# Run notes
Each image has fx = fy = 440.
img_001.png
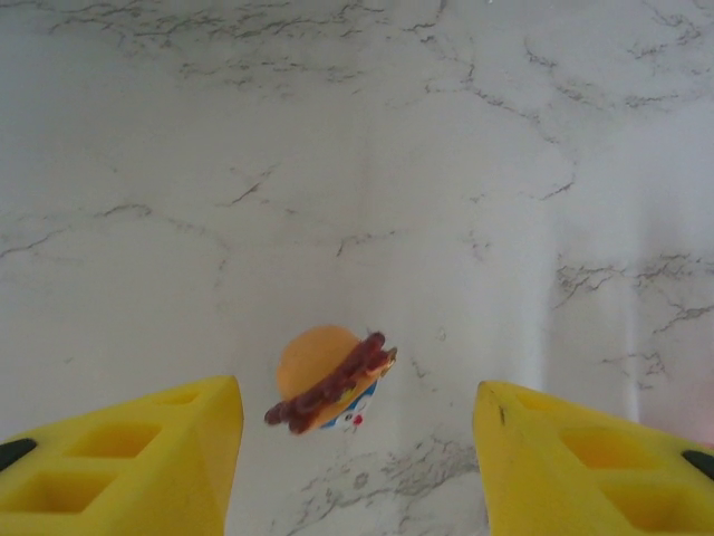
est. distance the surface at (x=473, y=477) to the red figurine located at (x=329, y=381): 3.1 in
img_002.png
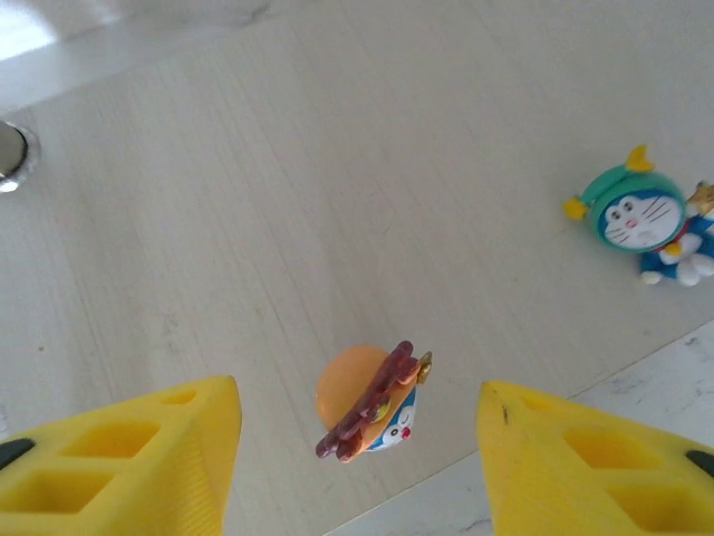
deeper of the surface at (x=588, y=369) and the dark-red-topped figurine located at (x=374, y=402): the surface at (x=588, y=369)
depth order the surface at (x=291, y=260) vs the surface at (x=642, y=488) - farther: the surface at (x=291, y=260)
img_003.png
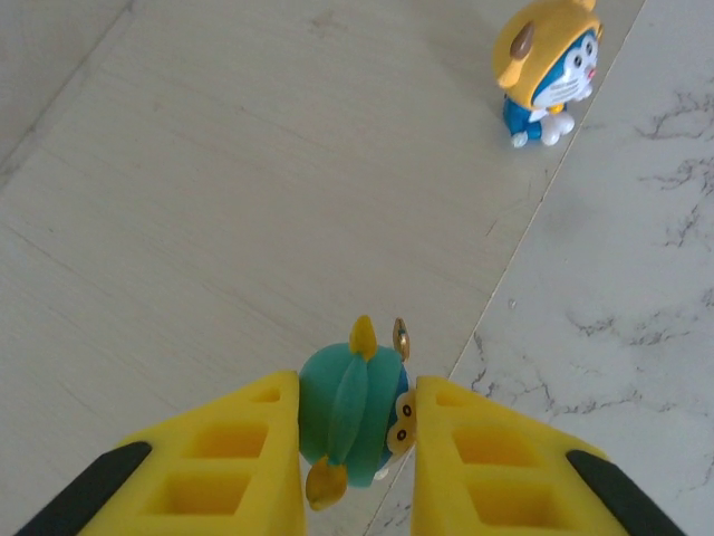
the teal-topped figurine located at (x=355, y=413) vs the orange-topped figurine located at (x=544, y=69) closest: the teal-topped figurine
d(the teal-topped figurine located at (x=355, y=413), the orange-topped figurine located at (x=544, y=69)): 4.0 in
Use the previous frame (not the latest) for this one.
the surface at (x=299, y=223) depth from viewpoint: 6.6 in
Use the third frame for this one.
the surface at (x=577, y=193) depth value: 8.2 in
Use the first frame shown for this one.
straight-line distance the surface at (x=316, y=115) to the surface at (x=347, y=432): 4.7 in
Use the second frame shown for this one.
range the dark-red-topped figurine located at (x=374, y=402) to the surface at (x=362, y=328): 2.1 in
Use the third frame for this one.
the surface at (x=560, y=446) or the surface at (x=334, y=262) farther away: the surface at (x=334, y=262)
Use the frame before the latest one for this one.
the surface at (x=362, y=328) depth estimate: 6.2 in
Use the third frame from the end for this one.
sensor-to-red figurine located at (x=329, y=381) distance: 4.2 in
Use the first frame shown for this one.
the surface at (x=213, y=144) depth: 6.3 in
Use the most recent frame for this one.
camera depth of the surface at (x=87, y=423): 5.9 in
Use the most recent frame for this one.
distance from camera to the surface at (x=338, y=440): 3.1 in
